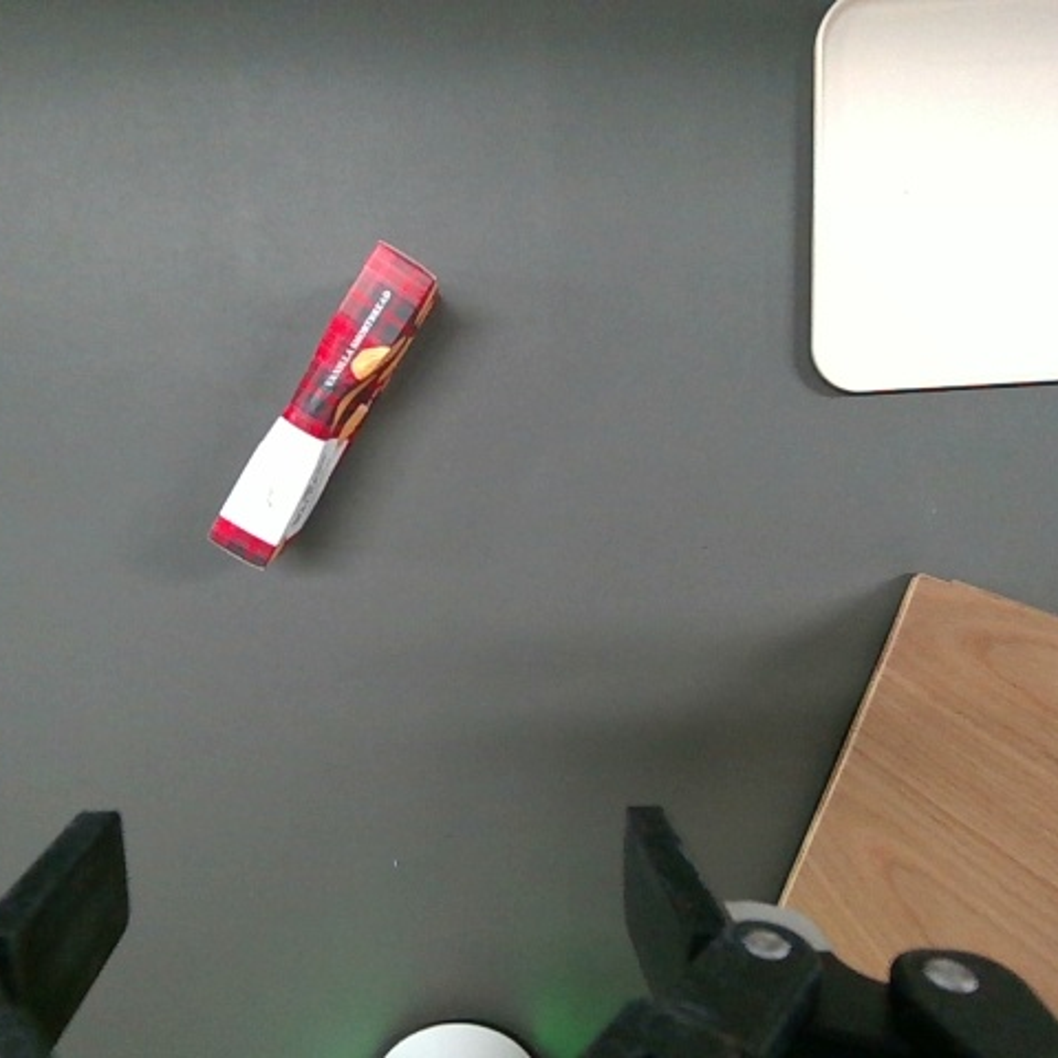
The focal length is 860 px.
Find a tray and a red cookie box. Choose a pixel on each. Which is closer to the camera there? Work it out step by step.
Tray: at (957, 331), depth ≈ 60.6 cm
Red cookie box: at (325, 406), depth ≈ 51.2 cm
Compare the depths: 51.2 < 60.6
Closer to the camera: red cookie box
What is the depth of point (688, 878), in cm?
12.0
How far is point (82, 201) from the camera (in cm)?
58.8
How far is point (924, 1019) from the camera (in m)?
0.089
